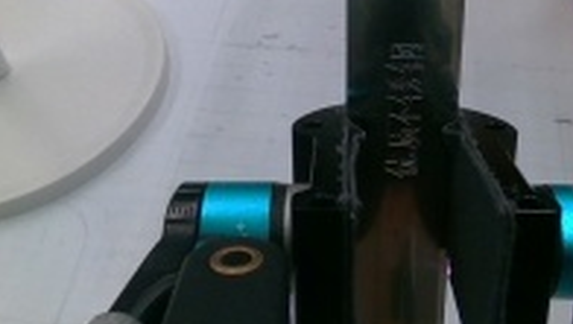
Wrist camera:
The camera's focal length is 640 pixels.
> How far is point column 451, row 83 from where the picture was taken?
99 millimeters
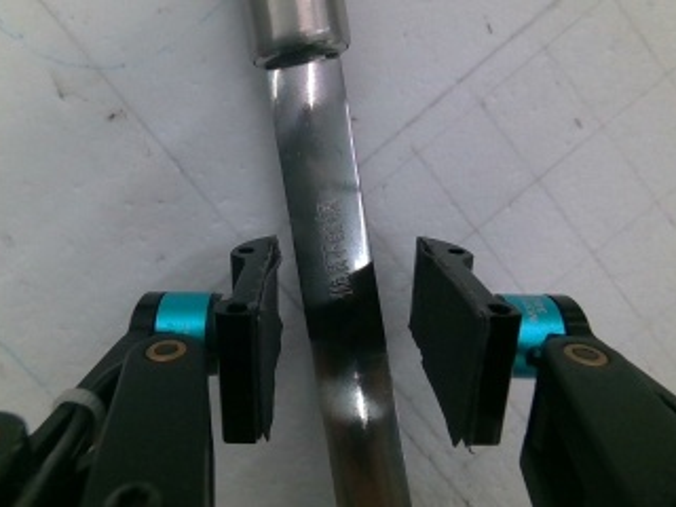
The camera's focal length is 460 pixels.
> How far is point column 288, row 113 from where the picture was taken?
103 millimeters
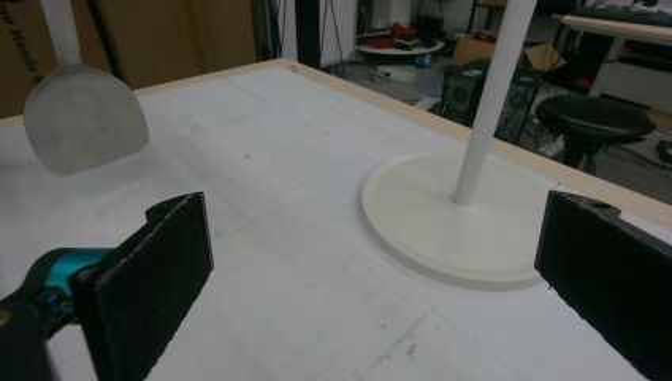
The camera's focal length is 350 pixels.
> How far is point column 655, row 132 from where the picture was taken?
2009 millimeters
